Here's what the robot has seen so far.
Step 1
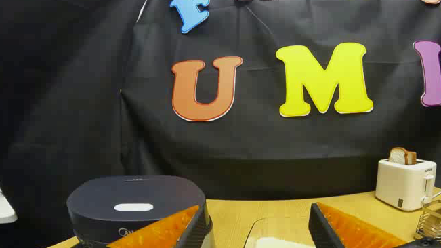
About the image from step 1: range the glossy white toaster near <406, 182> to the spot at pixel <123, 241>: 25.2 inches.
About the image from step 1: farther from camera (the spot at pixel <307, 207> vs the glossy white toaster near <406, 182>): The spot at pixel <307, 207>.
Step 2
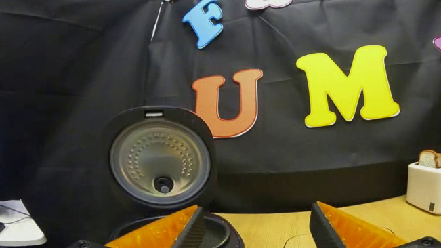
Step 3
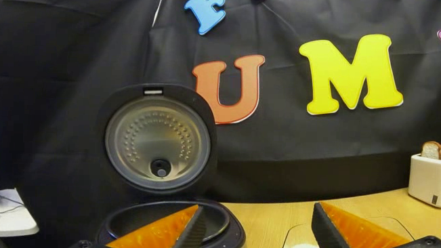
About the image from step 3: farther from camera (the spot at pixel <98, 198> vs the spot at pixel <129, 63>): The spot at pixel <129, 63>.
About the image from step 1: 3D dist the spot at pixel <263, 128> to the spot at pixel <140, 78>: 24.8 inches.
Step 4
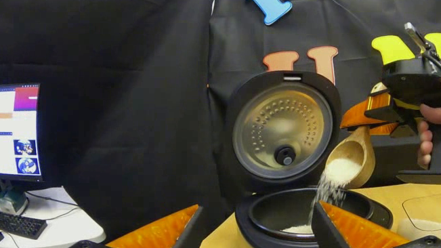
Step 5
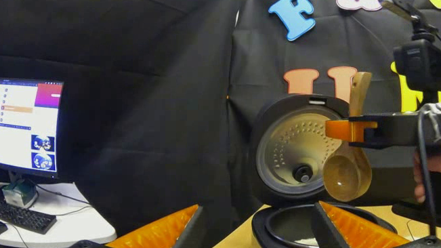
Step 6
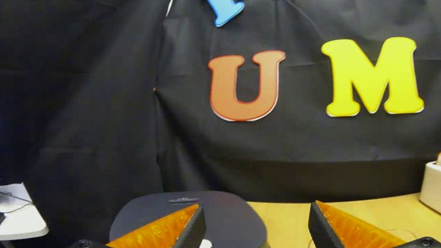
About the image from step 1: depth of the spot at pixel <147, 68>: 37.9 inches.
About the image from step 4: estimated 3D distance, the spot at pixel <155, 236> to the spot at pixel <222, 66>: 37.5 inches.
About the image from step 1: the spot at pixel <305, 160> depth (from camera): 27.2 inches.
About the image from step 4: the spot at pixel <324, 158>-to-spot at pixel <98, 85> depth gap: 13.2 inches.
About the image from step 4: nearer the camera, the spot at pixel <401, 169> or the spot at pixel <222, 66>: The spot at pixel <401, 169>.
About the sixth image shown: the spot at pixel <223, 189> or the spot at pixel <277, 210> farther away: The spot at pixel <223, 189>.
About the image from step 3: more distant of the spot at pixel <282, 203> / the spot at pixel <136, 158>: The spot at pixel <282, 203>.
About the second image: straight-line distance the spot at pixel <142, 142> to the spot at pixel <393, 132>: 28.3 inches.
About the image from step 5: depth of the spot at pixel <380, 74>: 25.0 inches.
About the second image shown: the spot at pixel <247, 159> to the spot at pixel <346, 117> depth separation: 6.4 inches.
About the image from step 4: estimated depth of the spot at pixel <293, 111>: 14.4 inches.
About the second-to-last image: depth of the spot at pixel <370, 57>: 26.1 inches.
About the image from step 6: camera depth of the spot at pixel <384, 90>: 20.7 inches.
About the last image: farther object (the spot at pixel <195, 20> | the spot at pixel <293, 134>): The spot at pixel <195, 20>.
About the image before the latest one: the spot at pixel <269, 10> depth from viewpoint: 39.1 inches.
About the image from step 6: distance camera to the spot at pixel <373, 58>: 21.0 inches.
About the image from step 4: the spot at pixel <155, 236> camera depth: 4.1 inches.
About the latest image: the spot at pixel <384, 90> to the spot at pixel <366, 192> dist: 16.0 inches.
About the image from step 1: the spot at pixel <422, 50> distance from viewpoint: 18.8 inches.
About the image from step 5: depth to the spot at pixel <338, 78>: 29.8 inches.
